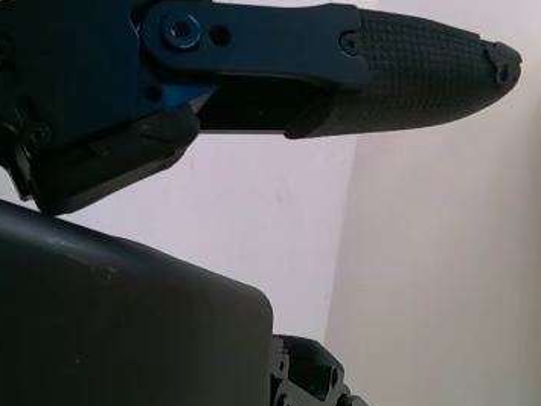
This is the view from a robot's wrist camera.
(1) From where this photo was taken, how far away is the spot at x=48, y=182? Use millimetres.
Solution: 81 mm
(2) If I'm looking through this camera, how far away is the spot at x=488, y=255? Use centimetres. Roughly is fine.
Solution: 87 cm
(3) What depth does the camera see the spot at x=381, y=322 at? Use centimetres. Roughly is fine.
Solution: 86 cm
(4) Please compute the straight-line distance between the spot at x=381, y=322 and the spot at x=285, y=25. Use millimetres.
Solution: 800 mm
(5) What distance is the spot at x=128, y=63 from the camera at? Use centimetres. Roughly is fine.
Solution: 8 cm
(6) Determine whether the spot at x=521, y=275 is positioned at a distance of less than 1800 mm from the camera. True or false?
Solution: True
